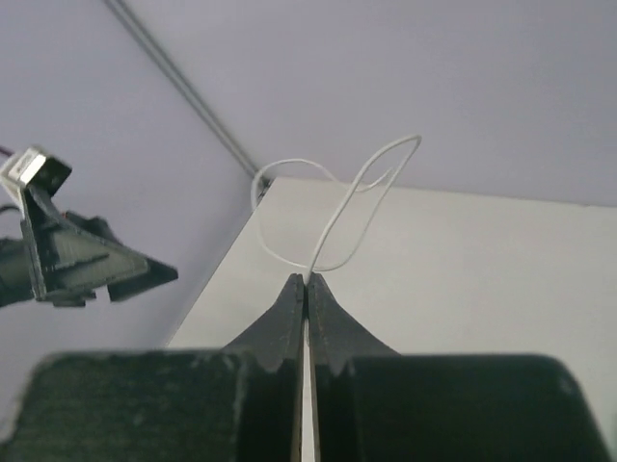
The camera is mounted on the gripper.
**Tell me: the point at (553, 267) or the point at (581, 56), which is nearer the camera?**
point at (581, 56)

**Give the depth of the point at (488, 171) relative to the camera. Report lengths in centimetres. Number only.**
63.6

**How far into the scene is the point at (145, 38), counting from the camera in centimetres? Number only.**
75.1

**How much distance separates the camera from the point at (422, 107) in centimetres? Number only.**
59.0

**Please tell me the depth of the point at (370, 231) as seen from the camera. Report lengths in centimetres. Number only.**
76.4

**Along the viewing direction, how far away is the point at (174, 344) in centimetres? Number only.**
83.9

**Work out how far the point at (553, 267) is from the point at (174, 344). Report lengths in centimetres. Number only.**
75.1

**What is the Euclidean distance between the point at (422, 107) and the point at (488, 171) in centimetres? Number only.**
16.4

